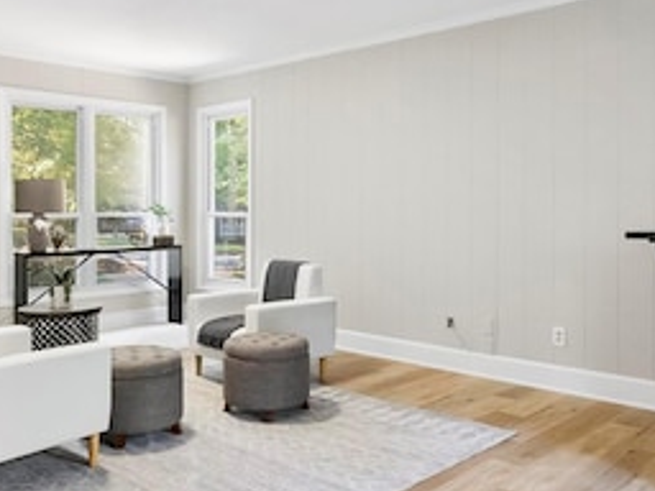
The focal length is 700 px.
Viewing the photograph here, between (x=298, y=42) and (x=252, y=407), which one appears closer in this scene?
(x=252, y=407)

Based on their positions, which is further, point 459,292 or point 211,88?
point 211,88

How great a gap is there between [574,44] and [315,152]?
7.83 feet

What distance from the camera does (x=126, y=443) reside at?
3.56m

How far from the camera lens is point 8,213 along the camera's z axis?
5894mm

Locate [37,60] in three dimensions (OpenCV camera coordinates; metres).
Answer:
(-2.57, -1.65, 6.03)

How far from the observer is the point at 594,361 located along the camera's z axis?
4.44 meters

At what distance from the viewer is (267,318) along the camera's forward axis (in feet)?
14.7

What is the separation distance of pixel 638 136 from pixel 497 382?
1851 millimetres

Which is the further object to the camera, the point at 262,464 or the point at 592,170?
the point at 592,170

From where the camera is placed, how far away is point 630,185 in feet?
13.9

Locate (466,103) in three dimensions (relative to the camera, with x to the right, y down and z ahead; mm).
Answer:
(992, -1027, 5000)

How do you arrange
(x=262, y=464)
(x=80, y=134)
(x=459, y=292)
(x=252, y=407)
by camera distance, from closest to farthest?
(x=262, y=464) < (x=252, y=407) < (x=459, y=292) < (x=80, y=134)

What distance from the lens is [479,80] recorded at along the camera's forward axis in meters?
4.92

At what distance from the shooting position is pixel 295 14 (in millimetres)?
4859

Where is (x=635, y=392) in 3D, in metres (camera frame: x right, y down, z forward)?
(1.84, 0.87, 4.27)

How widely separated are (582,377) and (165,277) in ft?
13.8

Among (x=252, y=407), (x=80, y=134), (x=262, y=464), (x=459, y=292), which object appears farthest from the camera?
(x=80, y=134)

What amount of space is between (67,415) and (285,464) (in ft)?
3.34

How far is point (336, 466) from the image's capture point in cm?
331

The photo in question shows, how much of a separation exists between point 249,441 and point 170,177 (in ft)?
13.3

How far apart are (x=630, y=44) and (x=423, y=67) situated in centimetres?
152

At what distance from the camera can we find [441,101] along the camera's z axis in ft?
16.9
